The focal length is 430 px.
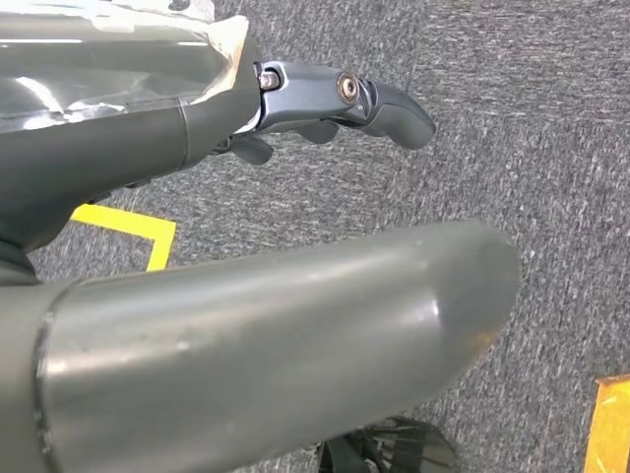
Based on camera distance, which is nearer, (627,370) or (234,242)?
(627,370)

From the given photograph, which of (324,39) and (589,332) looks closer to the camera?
(589,332)

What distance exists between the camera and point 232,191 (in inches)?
27.61

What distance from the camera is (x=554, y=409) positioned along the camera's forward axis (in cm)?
47.8

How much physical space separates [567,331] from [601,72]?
325mm

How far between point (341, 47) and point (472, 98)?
8.97 inches

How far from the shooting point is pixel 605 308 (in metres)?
0.47

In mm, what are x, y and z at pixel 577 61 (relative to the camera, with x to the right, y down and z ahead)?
(337, -225, 531)

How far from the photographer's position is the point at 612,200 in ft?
1.61

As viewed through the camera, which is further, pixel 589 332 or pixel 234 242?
pixel 234 242

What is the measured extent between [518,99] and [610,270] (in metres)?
0.24

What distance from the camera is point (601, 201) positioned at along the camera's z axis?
1.621 ft

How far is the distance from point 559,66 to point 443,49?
0.16 m

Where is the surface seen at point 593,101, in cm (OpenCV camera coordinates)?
(34.7, -16.8, 51.5)

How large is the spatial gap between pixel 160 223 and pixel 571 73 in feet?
2.17

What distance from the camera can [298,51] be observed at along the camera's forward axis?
701 millimetres

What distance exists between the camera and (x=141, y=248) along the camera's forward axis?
0.75 metres

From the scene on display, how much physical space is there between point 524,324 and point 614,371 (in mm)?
102

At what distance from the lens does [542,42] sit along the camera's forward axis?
0.55m

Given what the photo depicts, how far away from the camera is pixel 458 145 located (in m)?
0.57

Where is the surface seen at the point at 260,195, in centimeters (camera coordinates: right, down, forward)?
(-8.7, -6.5, 68.0)
